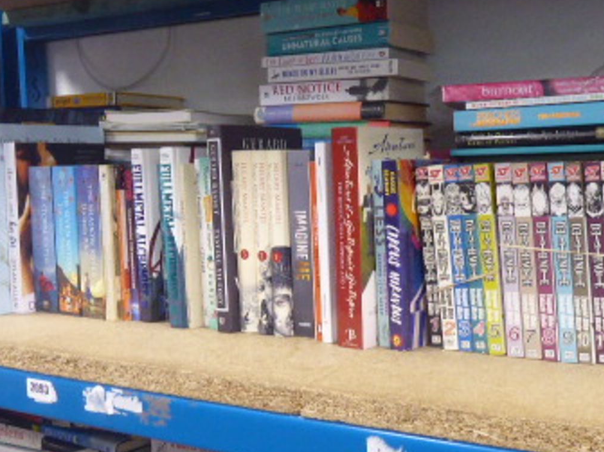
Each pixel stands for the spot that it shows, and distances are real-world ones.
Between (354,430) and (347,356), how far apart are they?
130 millimetres

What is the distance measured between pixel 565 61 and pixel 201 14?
24.0 inches

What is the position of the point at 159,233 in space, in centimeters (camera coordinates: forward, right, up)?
(95, -16, -1)

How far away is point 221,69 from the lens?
1.41 m

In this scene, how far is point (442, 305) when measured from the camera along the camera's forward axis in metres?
0.78

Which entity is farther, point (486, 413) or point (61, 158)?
point (61, 158)

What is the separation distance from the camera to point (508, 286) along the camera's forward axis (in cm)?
74

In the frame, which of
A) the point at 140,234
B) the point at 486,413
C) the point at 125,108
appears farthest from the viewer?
the point at 125,108

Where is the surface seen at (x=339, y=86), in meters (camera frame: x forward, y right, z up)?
(1.04, 0.05, 0.18)

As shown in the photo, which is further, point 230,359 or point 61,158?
point 61,158

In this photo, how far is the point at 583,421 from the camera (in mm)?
552

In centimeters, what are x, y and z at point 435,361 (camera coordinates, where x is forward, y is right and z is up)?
(73, 12, -12)

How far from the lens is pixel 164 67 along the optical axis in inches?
58.5

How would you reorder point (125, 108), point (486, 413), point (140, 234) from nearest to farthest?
point (486, 413)
point (140, 234)
point (125, 108)

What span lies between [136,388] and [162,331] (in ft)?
0.49

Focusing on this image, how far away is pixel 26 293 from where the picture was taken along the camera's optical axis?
3.52 ft

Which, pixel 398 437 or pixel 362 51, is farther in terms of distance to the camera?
pixel 362 51

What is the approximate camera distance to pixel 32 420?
53.9 inches

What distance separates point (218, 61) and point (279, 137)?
0.52 meters

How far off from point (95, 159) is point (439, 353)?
23.5 inches

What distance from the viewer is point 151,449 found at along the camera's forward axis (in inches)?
49.4

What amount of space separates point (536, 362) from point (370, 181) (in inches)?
9.0

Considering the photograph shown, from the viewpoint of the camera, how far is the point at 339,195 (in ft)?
2.62
